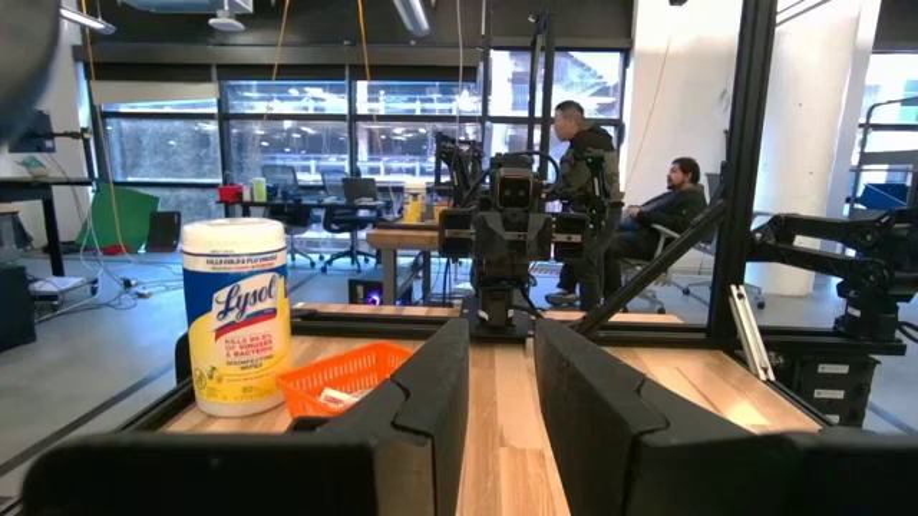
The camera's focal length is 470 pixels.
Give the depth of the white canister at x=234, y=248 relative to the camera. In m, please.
approx. 0.49 m
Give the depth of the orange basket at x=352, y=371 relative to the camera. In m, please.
approx. 0.57 m
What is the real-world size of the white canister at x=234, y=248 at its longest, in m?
approx. 0.22 m
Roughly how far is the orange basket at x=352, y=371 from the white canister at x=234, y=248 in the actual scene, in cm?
approx. 20 cm
